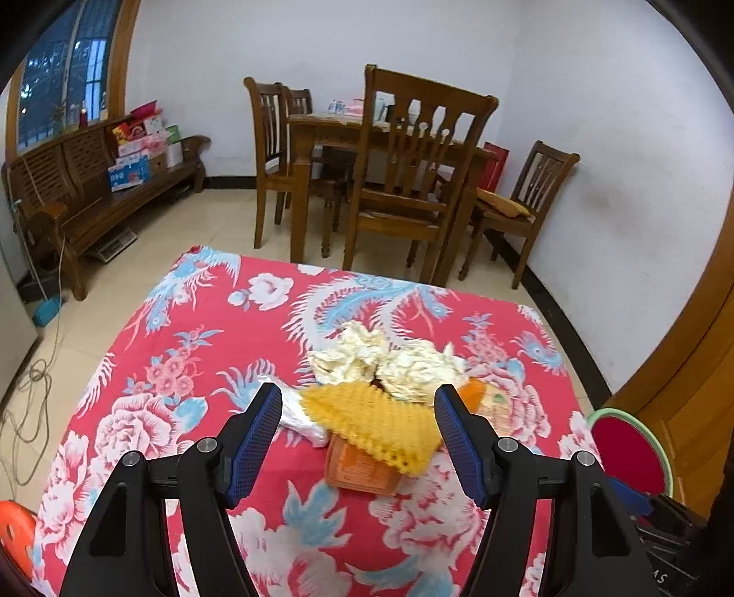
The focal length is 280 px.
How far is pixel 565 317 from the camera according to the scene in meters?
1.241

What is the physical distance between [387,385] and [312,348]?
10.8cm

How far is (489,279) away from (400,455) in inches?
67.25

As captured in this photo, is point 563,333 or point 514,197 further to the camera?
point 514,197

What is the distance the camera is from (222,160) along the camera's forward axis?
206.2 cm

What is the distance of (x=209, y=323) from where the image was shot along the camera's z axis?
28.6cm

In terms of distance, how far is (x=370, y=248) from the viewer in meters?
1.646

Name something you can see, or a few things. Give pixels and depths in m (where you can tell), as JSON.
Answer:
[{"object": "white plastic bag", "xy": [298, 413]}, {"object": "yellow foam net", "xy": [376, 425]}, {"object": "orange carton", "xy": [363, 469], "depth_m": 0.161}]

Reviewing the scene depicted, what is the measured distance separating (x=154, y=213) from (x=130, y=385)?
2.289m

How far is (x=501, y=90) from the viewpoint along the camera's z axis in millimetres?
1625

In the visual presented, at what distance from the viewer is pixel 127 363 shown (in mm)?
220

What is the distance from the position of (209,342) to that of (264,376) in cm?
7.5

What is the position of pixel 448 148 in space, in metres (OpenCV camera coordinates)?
(0.304, -0.571, 0.825)

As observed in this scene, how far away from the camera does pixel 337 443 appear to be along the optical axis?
160 millimetres

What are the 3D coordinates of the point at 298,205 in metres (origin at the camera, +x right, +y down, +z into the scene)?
(-0.260, -0.450, 1.102)

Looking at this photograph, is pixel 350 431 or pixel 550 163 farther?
pixel 550 163

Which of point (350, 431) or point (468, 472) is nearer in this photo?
point (468, 472)

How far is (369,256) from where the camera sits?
5.158 feet
